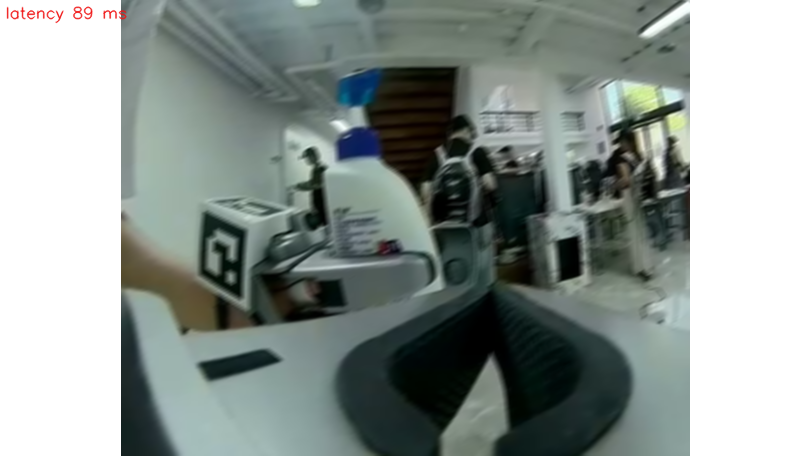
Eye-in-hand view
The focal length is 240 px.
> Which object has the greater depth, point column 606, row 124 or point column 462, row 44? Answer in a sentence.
It would be point column 606, row 124.
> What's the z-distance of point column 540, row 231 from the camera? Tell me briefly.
Maybe 2.11 meters.
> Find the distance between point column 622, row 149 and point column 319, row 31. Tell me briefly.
About 3.45 meters apart.
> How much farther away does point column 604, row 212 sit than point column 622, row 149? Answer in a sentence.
It's 0.31 meters farther away.
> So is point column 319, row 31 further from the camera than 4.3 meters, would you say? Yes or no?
No
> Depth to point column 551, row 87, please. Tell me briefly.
Looks like 2.12 meters.
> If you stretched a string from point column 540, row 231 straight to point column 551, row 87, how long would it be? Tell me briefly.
About 1.74 meters apart.
